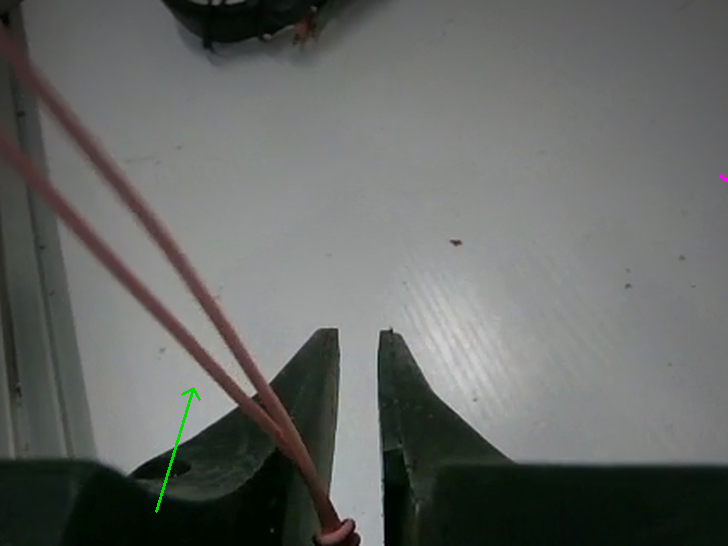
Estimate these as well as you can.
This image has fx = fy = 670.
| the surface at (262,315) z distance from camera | 13.2 inches. |
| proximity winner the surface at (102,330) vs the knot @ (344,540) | The knot @ (344,540). |
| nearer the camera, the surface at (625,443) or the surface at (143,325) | The surface at (625,443). |
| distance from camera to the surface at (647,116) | 12.7 inches. |
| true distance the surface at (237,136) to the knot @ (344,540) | 13.0 inches. |
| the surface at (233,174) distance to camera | 15.4 inches. |
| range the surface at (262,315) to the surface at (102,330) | 3.7 inches. |
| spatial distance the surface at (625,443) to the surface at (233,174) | 10.0 inches. |
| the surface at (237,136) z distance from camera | 16.0 inches. |
